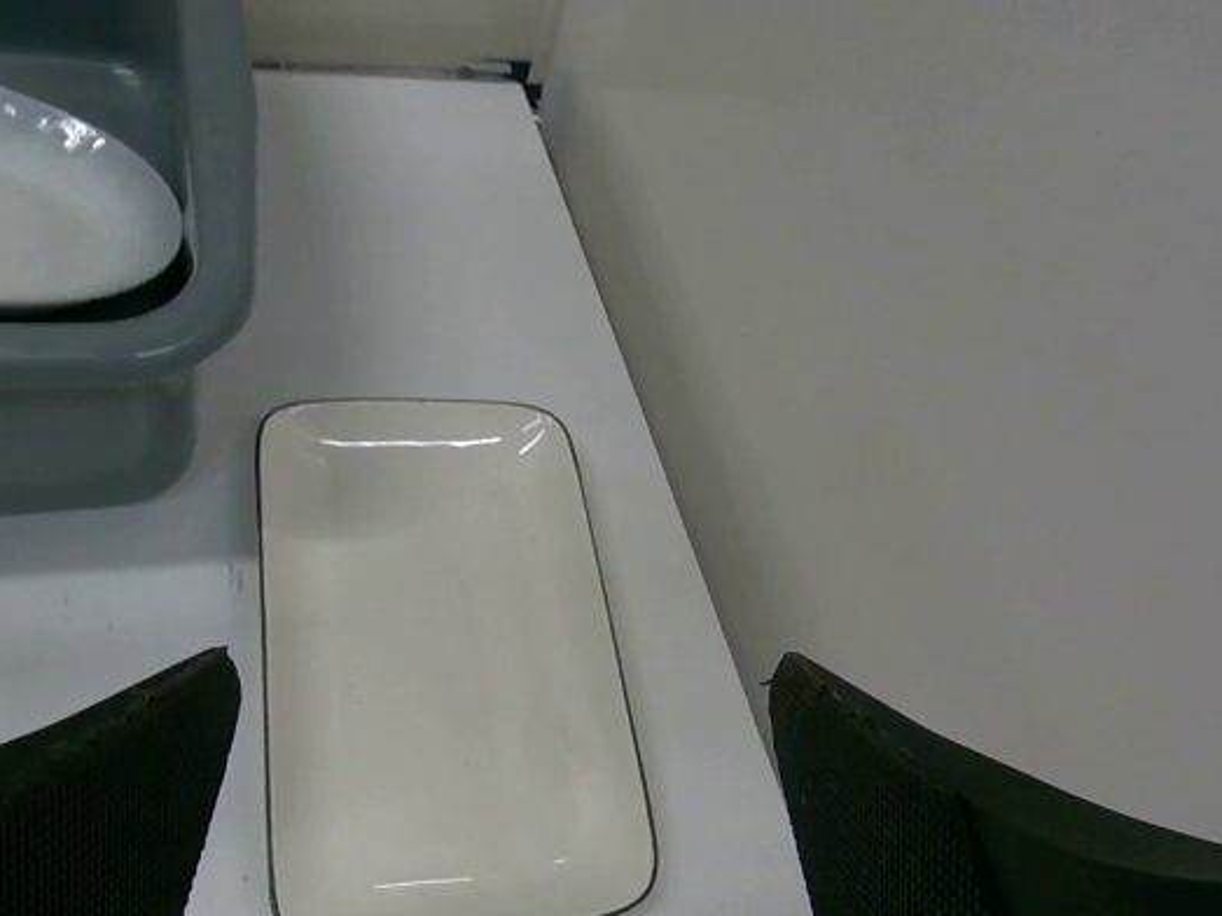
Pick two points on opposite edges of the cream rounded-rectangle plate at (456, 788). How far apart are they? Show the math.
Physical size ≈ 16.2 cm
Opposite edges: (268, 681), (618, 663)
Apparent size = √((618 − 268)² + (681 − 663)²) = 350 px
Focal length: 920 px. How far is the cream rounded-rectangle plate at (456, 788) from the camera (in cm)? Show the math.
Distance from the camera = focal length × physical size ÷ apparent size = 920 × 16.2 ÷ 350 = 42.6 cm
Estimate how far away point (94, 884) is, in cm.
10.2
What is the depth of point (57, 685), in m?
0.377
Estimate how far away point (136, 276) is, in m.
0.435
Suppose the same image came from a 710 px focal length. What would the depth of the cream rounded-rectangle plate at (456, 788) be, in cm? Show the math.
Distance from the camera = focal length × physical size ÷ apparent size = 710 × 16.2 ÷ 350 = 32.9 cm
